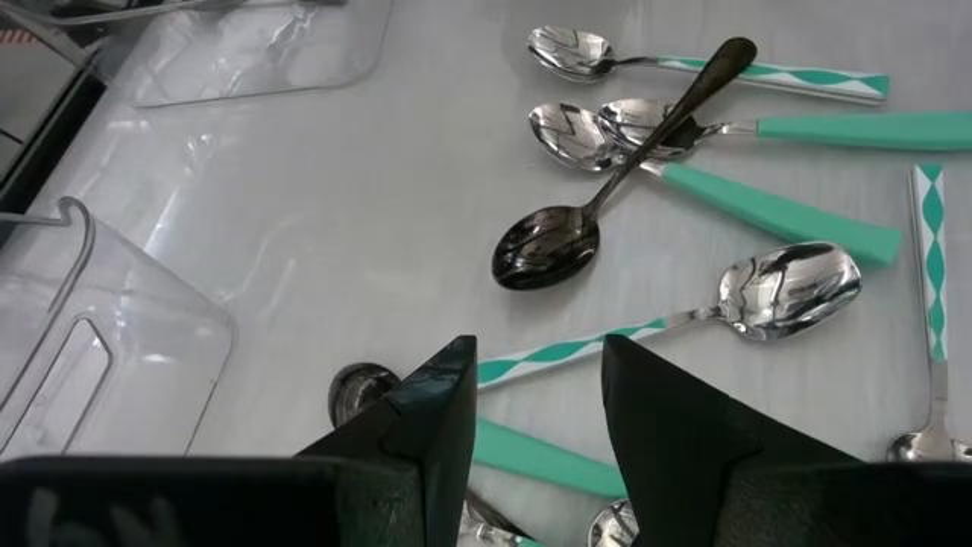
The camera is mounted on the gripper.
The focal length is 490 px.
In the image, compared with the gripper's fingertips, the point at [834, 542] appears lower.
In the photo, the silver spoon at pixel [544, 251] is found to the right of the gripper.
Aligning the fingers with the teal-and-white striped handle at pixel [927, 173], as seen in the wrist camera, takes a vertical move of 2.2 cm up.
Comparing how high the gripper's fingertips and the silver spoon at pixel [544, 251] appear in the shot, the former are lower.
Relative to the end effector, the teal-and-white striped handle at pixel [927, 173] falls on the right.
